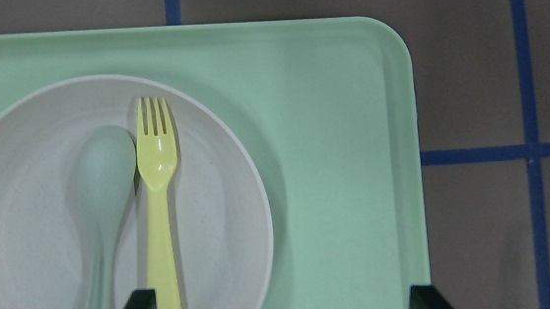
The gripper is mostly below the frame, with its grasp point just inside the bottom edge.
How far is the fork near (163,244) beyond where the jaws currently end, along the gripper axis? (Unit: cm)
12.6 centimeters.
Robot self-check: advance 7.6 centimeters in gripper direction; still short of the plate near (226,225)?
Yes.
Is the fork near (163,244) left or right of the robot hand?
Left.
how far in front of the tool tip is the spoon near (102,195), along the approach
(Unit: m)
0.120 meters.
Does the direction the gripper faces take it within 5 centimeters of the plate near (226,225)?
Yes.
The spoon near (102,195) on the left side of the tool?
Yes.
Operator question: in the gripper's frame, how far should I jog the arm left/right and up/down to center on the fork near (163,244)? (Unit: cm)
Left by 6.6 centimeters, then down by 2.3 centimeters.
